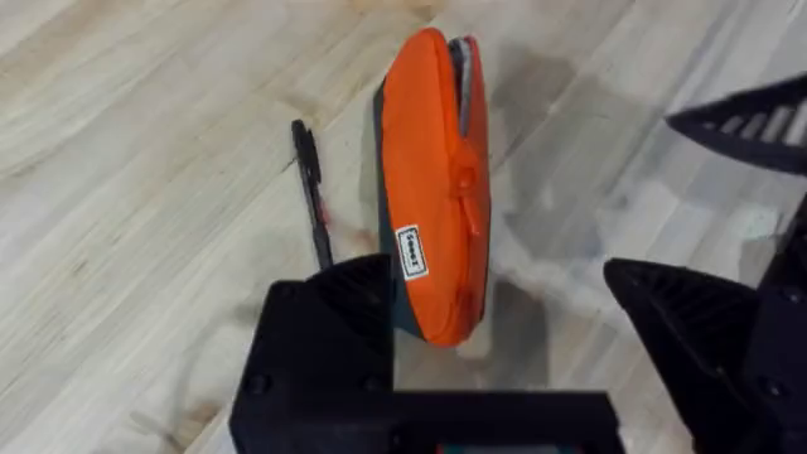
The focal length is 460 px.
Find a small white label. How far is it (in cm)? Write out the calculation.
Pixel: (410, 252)
Endpoints: (405, 225), (416, 277)
Apparent span = √((416 - 405)² + (277 - 225)²) = 53 px
True span ≈ 3.7 cm
Distance = focal length · true span / apparent span = 460 · 3.7 / 53 = 32.1 cm
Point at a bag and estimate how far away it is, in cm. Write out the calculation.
Pixel: (434, 177)
Endpoints: (426, 28), (441, 345)
Apparent span = √((441 - 426)² + (345 - 28)²) = 317 px
True span ≈ 22.6 cm
Distance = focal length · true span / apparent span = 460 · 22.6 / 317 = 32.8 cm
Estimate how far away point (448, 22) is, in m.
0.43
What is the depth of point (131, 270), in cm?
33.8
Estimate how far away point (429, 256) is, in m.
0.31
